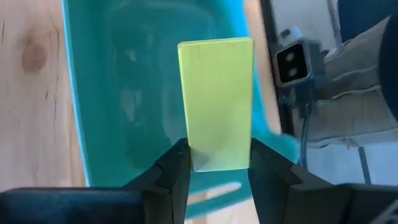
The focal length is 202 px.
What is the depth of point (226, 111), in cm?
8.8
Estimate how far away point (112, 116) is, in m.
0.183
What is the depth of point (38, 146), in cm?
16.1
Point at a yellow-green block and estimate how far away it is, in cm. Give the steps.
Pixel: (216, 102)
Edges: (214, 39), (224, 170)
Apparent span = √((224 − 214)² + (170 − 39)²) = 131 px
Physical span ≈ 6.1 cm
Depth = focal length × physical span / apparent span = 202 × 6.1 / 131 = 9.4 cm
